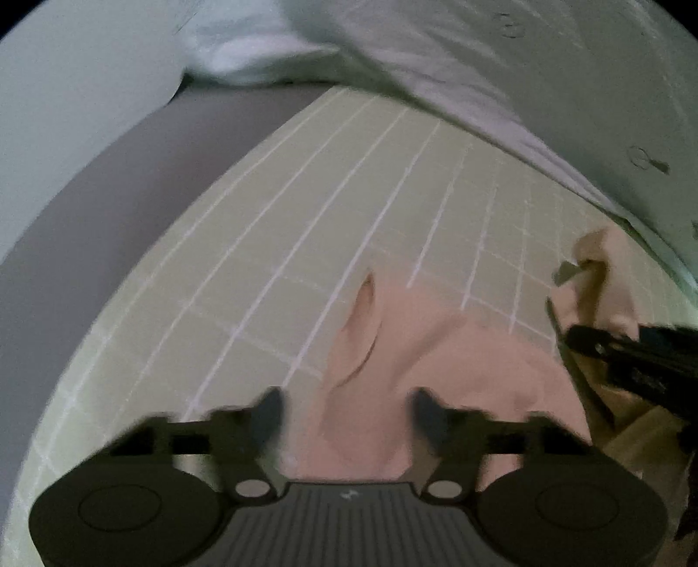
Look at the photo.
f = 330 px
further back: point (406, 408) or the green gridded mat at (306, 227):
green gridded mat at (306, 227)
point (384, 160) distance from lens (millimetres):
254
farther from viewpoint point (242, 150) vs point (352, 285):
point (242, 150)
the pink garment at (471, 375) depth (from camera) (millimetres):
174
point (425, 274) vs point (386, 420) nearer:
point (386, 420)
